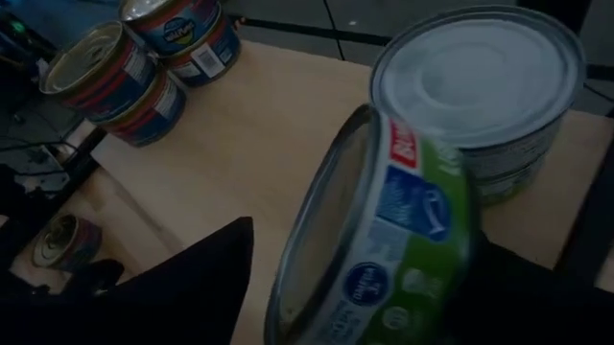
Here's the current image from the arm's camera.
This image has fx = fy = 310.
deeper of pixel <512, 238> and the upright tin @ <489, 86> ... pixel <512, 238>
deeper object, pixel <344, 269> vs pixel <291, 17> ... pixel <291, 17>
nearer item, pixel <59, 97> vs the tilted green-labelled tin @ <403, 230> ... tilted green-labelled tin @ <403, 230>
